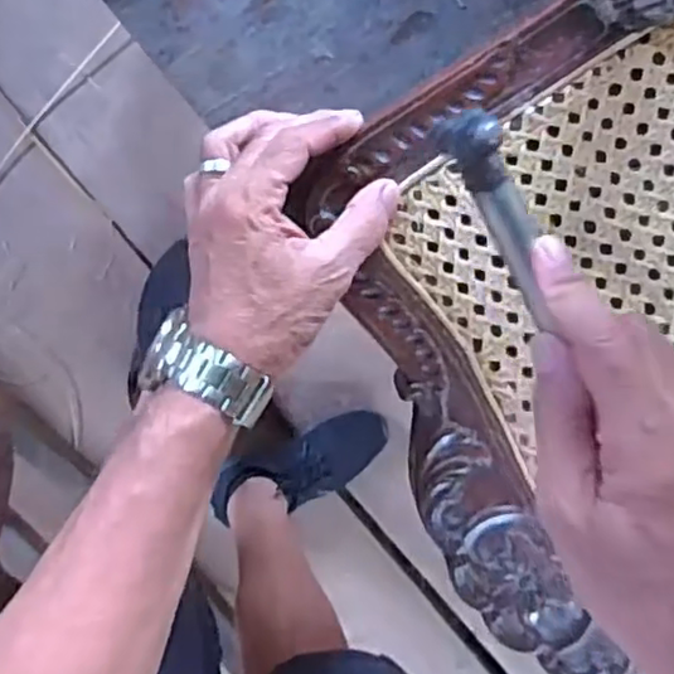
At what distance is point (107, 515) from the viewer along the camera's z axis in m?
0.345

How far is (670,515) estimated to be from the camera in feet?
0.925

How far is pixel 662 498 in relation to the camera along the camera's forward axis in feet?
0.924

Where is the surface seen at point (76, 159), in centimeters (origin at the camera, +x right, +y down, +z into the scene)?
(-37.7, -26.1, 103.8)

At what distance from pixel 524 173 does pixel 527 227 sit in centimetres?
9.4

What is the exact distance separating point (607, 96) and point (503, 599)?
0.297 metres

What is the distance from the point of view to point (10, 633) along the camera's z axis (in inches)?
13.32

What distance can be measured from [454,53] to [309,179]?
0.115 m

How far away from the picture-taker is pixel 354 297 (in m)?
0.416

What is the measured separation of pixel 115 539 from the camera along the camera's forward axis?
34.3 centimetres

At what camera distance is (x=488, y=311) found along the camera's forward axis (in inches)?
16.76

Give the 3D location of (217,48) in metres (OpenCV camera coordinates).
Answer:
(-0.068, -0.164, 0.393)

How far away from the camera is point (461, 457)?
45.8 centimetres

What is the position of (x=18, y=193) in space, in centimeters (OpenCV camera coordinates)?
(-46.1, -21.4, 104.9)

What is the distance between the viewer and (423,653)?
4.282ft
